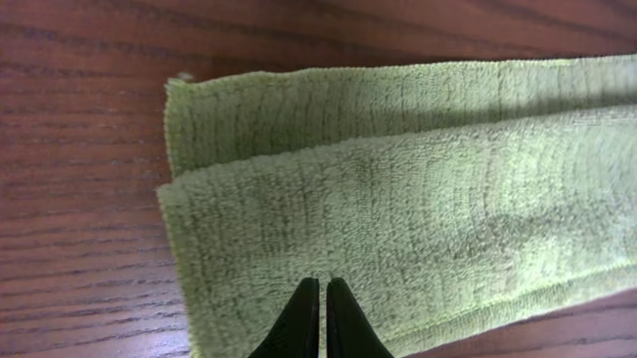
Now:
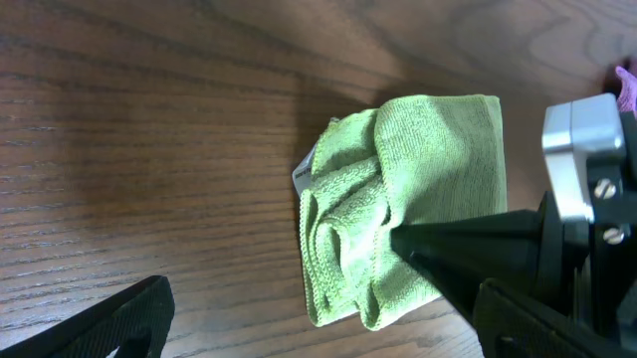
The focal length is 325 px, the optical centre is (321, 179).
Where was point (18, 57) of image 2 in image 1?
out of view
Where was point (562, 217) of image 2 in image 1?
moved
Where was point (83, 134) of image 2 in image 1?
[53, 129]
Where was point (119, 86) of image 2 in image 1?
[97, 68]
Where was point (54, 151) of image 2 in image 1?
[20, 149]
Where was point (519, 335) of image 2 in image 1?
on the gripper
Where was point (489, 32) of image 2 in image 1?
out of view
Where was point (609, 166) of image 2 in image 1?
moved
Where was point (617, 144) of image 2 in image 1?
out of view
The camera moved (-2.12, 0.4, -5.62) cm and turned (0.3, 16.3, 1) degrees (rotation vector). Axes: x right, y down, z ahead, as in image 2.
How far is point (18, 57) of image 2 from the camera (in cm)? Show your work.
Same point in image 1: out of view, so can't triangulate
Estimated depth ≈ 12.9 cm
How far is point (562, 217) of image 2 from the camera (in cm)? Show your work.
Same point in image 1: it moved, so can't triangulate
Estimated depth ≈ 12.9 cm
